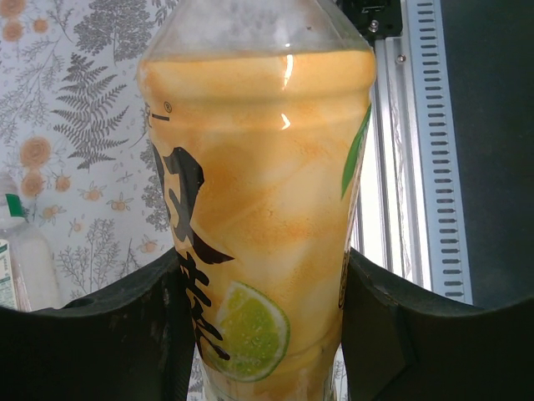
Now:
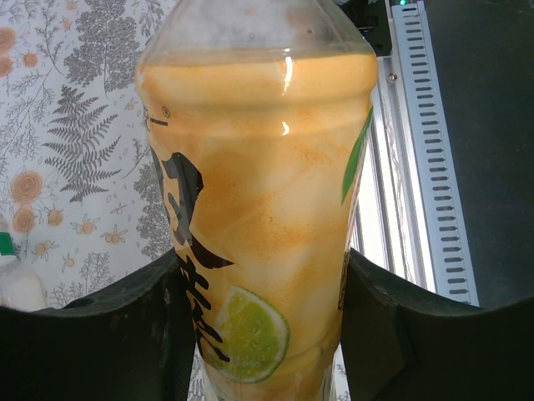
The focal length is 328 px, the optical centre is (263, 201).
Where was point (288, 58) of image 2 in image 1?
moved
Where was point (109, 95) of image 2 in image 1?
[118, 65]
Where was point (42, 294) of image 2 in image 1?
[49, 256]
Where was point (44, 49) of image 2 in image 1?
[54, 16]
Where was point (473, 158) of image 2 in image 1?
[476, 143]
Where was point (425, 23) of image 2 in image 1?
[438, 6]
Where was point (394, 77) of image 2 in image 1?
[402, 58]
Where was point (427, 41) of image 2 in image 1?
[438, 23]
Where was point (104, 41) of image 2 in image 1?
[115, 10]
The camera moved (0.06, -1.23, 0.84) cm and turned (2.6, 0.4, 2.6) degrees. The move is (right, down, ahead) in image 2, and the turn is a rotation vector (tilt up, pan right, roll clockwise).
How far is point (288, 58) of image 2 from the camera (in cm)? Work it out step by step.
Same point in image 1: it moved, so can't triangulate
Depth by eye ≈ 5.9 cm
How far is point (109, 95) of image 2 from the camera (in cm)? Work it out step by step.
Same point in image 1: (118, 65)
Lens distortion: small
Without the rotation = (118, 65) rotated by (-2.6, -0.4, -2.6) degrees = (112, 88)
Shift in y = 88 − 95 = -7 px, too small to triangulate
Depth by eye ≈ 41.2 cm
